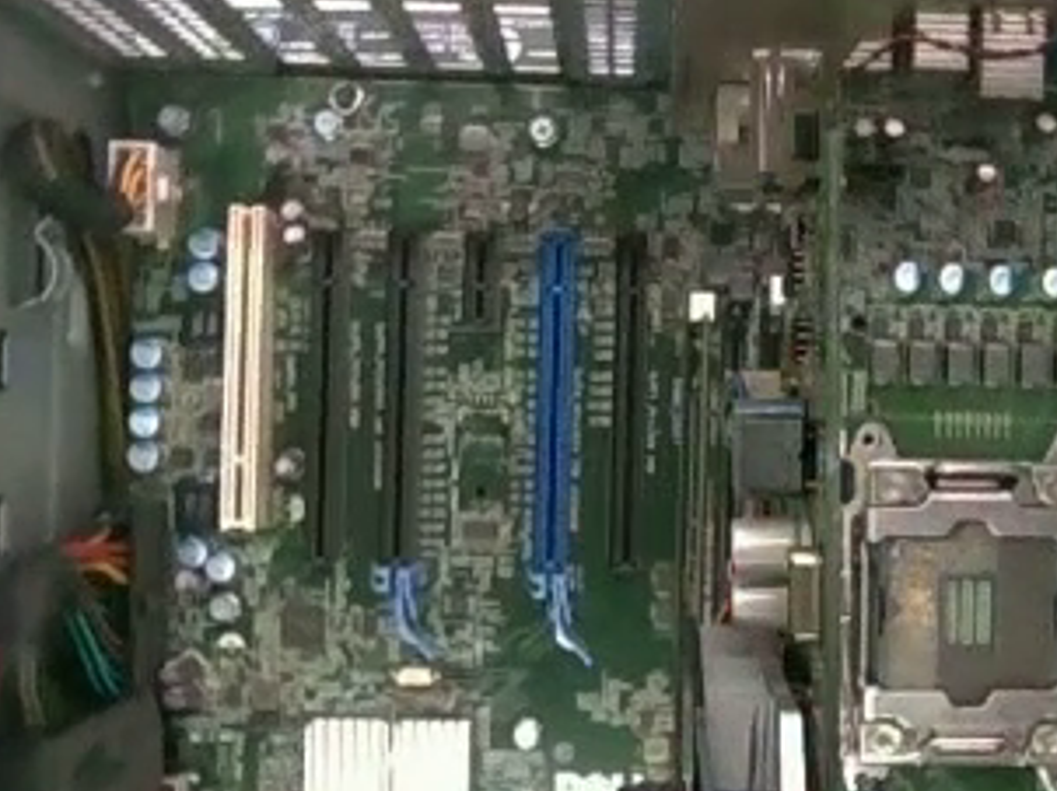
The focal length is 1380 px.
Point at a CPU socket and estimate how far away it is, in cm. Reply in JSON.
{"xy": [971, 561], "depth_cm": 38.1}
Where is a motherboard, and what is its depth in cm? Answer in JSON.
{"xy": [505, 404], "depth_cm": 37.7}
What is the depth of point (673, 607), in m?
0.38
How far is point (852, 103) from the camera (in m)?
0.38
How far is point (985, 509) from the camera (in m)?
0.38
